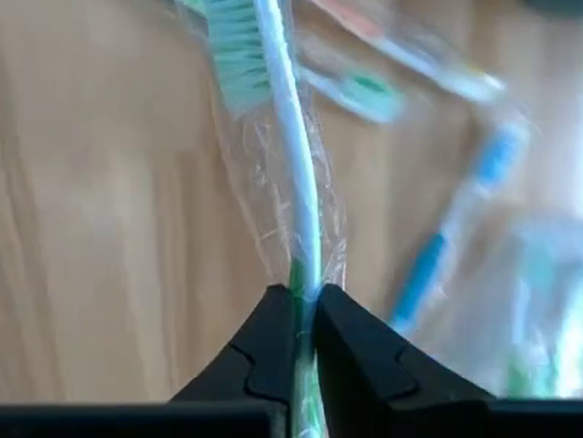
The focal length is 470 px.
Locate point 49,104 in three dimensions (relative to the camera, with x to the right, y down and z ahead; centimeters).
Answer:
(-9.9, -4.7, 18.5)

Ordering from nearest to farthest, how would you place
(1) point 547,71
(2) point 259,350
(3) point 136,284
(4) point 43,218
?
(2) point 259,350 < (4) point 43,218 < (3) point 136,284 < (1) point 547,71

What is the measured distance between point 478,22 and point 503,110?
0.05m

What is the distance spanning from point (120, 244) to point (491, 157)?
0.618 feet

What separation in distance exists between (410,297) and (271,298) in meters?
0.18

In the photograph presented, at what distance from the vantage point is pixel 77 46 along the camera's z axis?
182 millimetres

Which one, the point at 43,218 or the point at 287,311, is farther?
the point at 43,218

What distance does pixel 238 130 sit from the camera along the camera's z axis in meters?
0.21

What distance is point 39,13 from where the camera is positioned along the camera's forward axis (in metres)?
0.17

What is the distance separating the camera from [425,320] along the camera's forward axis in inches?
10.70

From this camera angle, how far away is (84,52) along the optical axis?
18.3 centimetres

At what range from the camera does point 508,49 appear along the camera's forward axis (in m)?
0.24

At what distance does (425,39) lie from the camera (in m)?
0.23

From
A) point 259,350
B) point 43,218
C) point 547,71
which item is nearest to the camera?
point 259,350

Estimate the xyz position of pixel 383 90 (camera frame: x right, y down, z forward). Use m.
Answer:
(0.044, -0.062, 0.227)

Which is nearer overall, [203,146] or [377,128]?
[203,146]

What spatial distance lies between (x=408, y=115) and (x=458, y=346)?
0.13 m

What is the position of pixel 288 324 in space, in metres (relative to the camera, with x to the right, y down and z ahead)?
(-0.001, 0.019, 0.082)

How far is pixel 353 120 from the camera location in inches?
8.93

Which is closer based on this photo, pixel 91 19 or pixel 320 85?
pixel 91 19

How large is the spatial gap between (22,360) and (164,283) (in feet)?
0.24

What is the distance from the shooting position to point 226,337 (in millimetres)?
237

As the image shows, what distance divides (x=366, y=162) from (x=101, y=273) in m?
0.14
